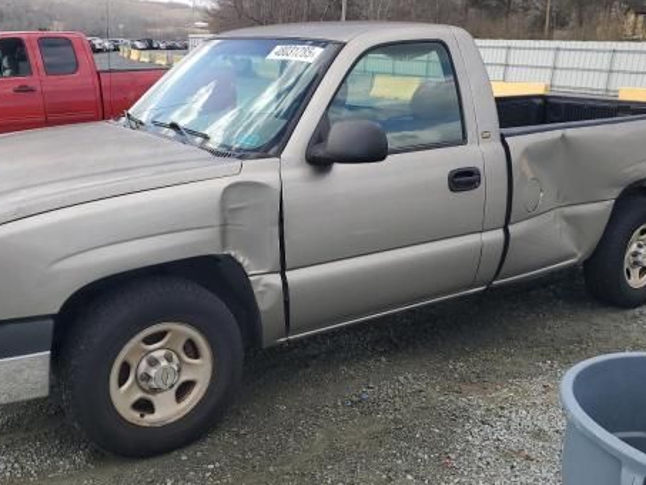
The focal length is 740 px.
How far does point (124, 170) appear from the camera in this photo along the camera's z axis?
10.1 ft

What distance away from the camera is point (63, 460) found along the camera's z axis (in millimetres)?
3135

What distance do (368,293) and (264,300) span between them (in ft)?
1.98

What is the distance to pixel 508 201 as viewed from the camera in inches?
159

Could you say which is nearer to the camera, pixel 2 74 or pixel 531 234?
pixel 531 234

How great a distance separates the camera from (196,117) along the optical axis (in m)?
3.73

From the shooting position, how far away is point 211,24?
58.6 metres

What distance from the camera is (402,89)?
150 inches

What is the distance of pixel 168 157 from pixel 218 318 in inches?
29.8

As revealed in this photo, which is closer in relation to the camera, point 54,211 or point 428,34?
point 54,211

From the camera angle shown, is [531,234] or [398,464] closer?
[398,464]

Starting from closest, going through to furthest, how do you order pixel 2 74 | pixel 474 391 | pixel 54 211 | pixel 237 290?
1. pixel 54 211
2. pixel 237 290
3. pixel 474 391
4. pixel 2 74

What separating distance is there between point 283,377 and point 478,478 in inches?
50.5

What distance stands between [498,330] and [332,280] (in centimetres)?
173

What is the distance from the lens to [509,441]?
3406 millimetres

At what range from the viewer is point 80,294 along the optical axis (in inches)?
115

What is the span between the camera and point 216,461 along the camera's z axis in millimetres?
3151

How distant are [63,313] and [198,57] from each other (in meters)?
1.90

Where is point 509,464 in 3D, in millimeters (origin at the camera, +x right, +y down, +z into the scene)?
(817, 971, 3215)

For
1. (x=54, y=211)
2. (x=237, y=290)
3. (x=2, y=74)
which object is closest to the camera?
(x=54, y=211)

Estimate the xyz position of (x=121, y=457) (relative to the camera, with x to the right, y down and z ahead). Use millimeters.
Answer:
(-857, 915, 3083)

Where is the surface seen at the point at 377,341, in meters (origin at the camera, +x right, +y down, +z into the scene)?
(0.33, 0.61, 4.49)

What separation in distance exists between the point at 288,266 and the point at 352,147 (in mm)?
600
